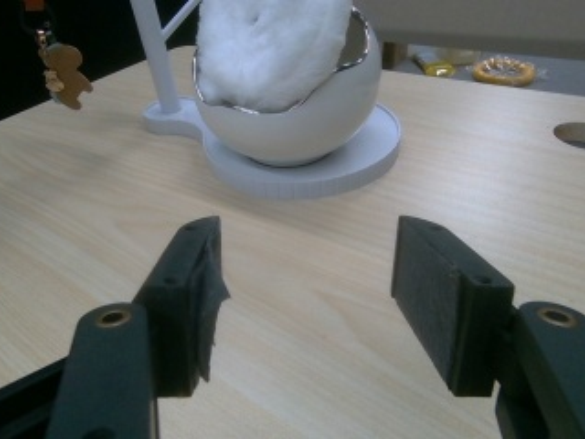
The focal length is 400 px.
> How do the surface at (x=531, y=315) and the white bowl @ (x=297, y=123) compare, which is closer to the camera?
The surface at (x=531, y=315)
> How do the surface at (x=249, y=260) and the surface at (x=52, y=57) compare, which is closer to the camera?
The surface at (x=249, y=260)
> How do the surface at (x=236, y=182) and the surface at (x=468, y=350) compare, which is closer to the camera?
The surface at (x=468, y=350)
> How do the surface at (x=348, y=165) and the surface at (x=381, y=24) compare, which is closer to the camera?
The surface at (x=348, y=165)
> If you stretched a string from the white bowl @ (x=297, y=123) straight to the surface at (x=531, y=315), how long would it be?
About 19.8cm
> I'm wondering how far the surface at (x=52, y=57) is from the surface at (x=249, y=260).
About 24.6cm
